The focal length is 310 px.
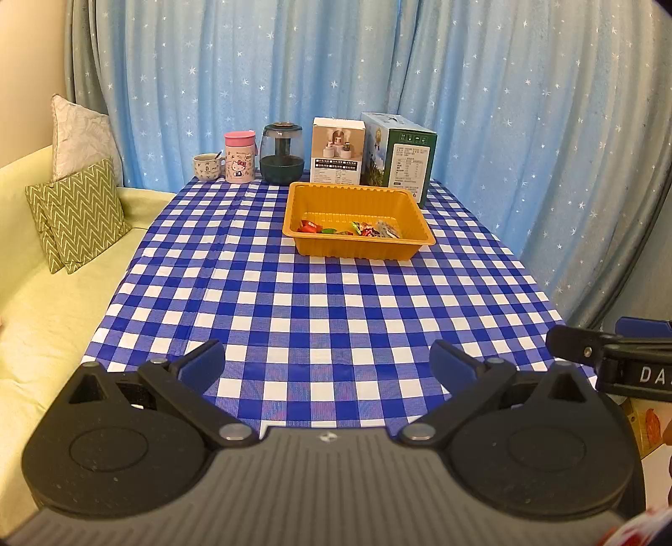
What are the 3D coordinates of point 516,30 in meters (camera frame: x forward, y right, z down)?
(0.657, 0.612, -0.764)

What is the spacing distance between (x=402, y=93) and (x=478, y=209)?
1.675ft

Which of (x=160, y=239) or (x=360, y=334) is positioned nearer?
(x=360, y=334)

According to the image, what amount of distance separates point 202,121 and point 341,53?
0.588 metres

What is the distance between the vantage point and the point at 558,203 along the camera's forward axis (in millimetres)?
951

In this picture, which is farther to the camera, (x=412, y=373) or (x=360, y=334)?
(x=360, y=334)

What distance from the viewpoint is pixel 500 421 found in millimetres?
57

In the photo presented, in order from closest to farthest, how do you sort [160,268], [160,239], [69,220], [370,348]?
[370,348], [160,268], [160,239], [69,220]

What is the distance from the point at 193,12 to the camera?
2.611 feet

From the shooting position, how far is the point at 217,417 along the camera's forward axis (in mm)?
64

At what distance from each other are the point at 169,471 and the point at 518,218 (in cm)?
131.6

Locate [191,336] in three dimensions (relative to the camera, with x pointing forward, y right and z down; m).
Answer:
(0.402, -0.190, 0.098)

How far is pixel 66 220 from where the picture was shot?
2.940ft

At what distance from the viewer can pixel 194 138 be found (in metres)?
1.104

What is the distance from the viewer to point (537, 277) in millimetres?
1134

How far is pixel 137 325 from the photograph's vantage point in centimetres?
40.3

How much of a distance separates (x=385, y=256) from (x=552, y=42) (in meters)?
1.000

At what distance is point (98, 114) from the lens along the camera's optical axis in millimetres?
1060

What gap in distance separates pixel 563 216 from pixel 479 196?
0.373 m

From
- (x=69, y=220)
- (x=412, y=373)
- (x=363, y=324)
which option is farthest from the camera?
(x=69, y=220)

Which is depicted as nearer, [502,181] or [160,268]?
[160,268]

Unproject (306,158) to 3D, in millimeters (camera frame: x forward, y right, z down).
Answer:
(1000, -70, -357)

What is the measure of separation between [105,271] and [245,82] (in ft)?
2.834
